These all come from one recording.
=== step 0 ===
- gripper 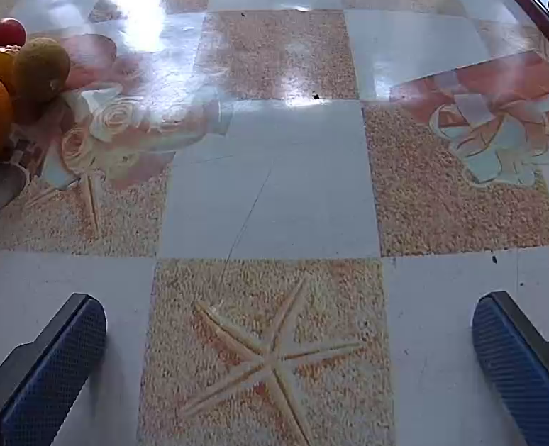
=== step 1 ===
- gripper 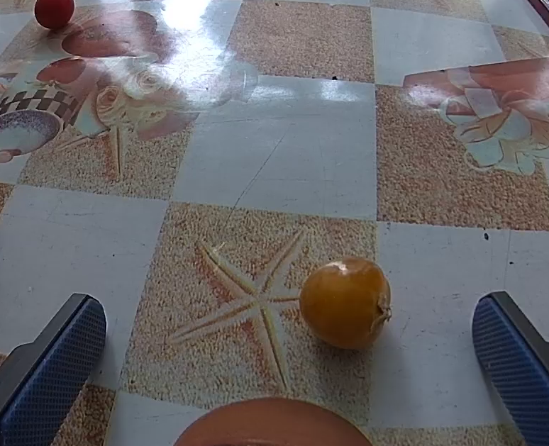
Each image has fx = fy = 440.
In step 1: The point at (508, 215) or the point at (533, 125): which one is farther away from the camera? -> the point at (533, 125)
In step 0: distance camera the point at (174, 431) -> 102 millimeters
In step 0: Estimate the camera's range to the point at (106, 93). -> 165 millimeters
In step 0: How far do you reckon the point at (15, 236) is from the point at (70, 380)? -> 66 millimeters
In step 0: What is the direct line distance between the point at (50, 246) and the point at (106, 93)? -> 71 millimeters
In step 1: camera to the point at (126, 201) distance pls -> 141 millimeters
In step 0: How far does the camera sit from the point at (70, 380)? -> 91 millimeters
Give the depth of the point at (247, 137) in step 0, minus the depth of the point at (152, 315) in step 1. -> 31 millimeters
